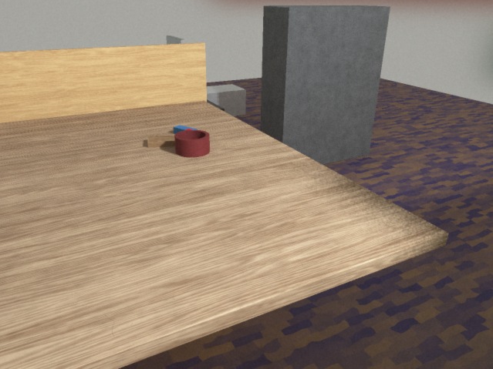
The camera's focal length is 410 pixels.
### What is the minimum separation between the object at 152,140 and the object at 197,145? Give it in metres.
0.008 metres.

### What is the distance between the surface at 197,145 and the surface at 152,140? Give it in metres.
0.195 metres.

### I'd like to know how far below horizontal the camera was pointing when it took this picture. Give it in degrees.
25°.

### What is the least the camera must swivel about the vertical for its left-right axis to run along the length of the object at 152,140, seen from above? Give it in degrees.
10°.

